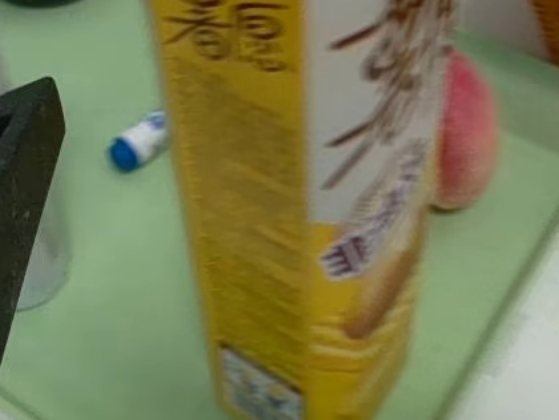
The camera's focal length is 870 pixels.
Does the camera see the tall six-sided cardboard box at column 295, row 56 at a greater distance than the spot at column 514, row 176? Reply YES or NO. NO
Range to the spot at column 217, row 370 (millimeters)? 284 millimeters
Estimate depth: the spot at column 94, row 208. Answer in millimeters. 369 millimeters
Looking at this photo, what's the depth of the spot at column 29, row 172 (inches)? 4.6 inches
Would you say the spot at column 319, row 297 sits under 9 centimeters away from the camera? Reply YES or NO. NO
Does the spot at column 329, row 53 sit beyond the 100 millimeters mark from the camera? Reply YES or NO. YES
